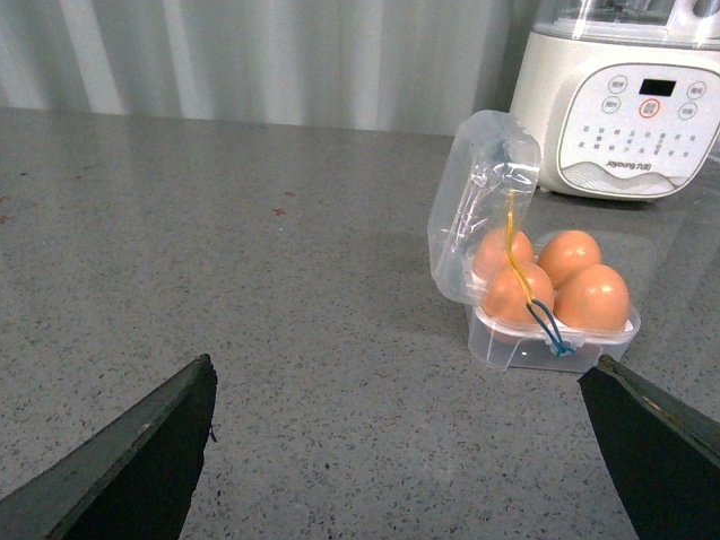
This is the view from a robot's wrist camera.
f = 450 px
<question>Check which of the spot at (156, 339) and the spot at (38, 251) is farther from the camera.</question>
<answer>spot at (38, 251)</answer>
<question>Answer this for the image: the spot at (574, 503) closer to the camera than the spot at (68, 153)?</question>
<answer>Yep.</answer>
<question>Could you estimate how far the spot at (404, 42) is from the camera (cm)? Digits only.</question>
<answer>68.7</answer>
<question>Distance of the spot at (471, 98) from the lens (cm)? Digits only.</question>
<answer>71.7</answer>
